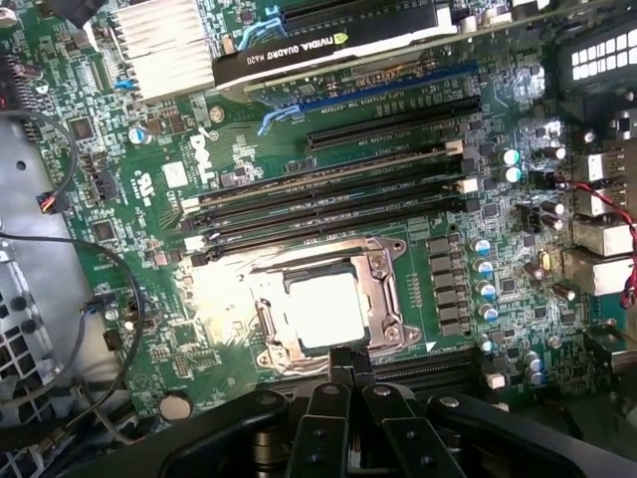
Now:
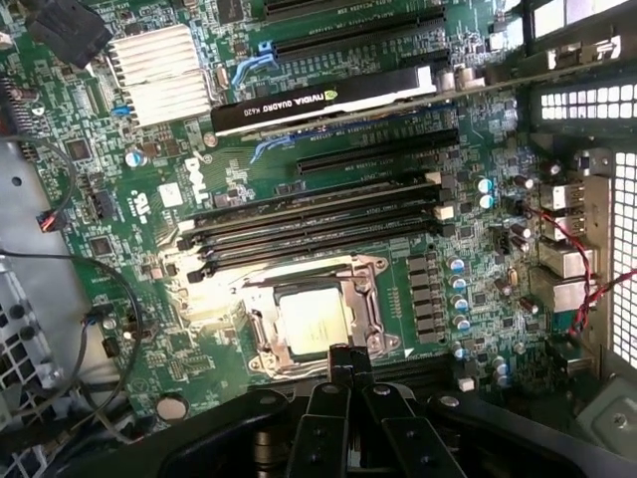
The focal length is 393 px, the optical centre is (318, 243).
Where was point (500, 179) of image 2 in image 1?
[527, 151]
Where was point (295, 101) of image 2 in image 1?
[302, 46]
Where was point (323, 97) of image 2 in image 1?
[333, 40]
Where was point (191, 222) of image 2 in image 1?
[195, 200]
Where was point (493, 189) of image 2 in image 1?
[520, 163]
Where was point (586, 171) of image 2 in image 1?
[626, 134]
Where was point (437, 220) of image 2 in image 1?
[459, 195]
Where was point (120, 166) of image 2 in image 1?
[124, 145]
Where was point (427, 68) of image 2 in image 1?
[446, 10]
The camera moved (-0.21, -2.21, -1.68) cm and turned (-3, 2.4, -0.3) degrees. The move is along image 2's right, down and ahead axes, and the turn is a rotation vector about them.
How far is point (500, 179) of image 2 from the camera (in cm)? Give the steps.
Match in image 1: (527, 151)
Lens distortion: small
With the camera's turn undone = (527, 151) rotated by (3, -2.4, 0.3) degrees = (509, 132)
Shift in y = 132 − 179 = -47 px
Pixels from centre = 132 − 243 = -111 px
Depth = (focal length × move down − pixels from centre × move ahead) ÷ shift = (393 × (-2.21) − (-111) × (-1.68)) ÷ (-47) = (-868.53 − 186.48) ÷ (-47) = -1055.01 ÷ (-47) = 22.4 cm
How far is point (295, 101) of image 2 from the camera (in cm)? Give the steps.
Match in image 1: (302, 46)
Lens distortion: small
With the camera's turn undone = (302, 46) rotated by (3, -2.4, 0.3) degrees = (286, 19)
Shift in y = 19 − 101 = -82 px
Pixels from centre = 19 − 243 = -224 px
Depth = (focal length × move down − pixels from centre × move ahead) ÷ shift = (393 × (-2.21) − (-224) × (-1.68)) ÷ (-82) = (-868.53 − 376.32) ÷ (-82) = -1244.85 ÷ (-82) = 15.2 cm
